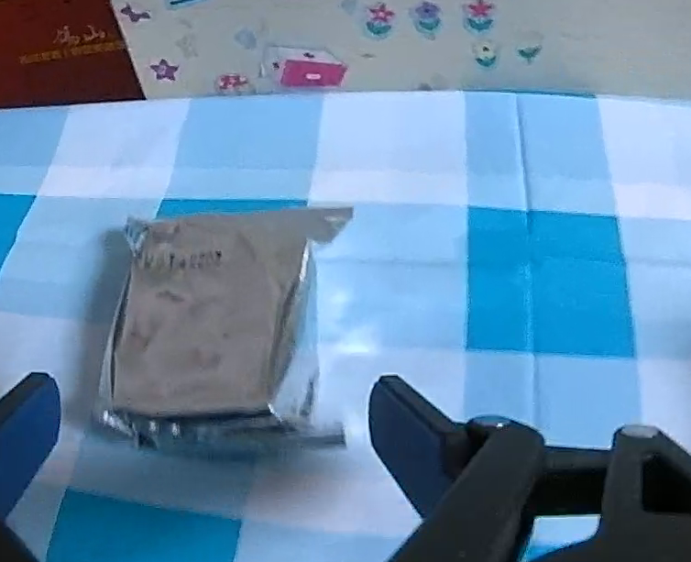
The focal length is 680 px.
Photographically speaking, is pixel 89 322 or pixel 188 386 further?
pixel 89 322

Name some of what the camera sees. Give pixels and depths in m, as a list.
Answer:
- silver foil packet [213, 325]: 0.179 m

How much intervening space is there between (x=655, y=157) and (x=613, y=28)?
0.164 ft

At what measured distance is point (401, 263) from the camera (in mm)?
219

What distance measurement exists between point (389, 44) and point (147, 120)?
102 mm

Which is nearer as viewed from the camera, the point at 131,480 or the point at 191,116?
the point at 131,480

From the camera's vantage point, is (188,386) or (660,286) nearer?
(188,386)

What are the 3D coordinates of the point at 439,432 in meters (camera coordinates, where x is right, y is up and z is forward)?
(0.016, -0.024, 0.108)

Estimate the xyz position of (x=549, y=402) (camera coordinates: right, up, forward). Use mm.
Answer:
(60, -35, 190)

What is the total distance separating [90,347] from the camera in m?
0.208

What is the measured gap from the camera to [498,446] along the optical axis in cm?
9.2

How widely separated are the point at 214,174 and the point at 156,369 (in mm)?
94

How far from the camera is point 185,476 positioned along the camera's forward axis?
18.4 cm

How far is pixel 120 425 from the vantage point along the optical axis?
0.177 metres

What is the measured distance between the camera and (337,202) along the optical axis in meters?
0.234

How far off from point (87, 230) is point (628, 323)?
18.8 centimetres

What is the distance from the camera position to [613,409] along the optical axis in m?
0.187

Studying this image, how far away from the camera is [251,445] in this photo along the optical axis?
185mm
